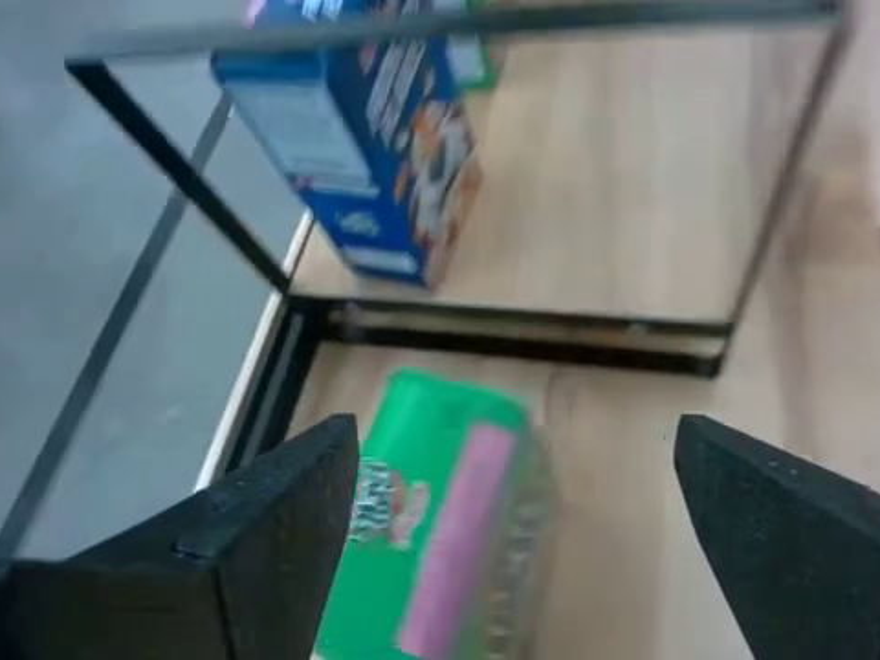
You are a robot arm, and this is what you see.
**Question:** Tell me if the tool tip is pointed at the blue box near <362, 120> with no more than 50 mm of miss.
**Answer:** no

**Question:** How far is the green box near <444, 523> from the end of the gripper fingers? (Unit: millimeters)
**Answer:** approx 42 mm

**Question:** how much further forward from the gripper tips to the blue box near <362, 120>
(Unit: millimeters)
**Answer:** About 101 mm along the axis.

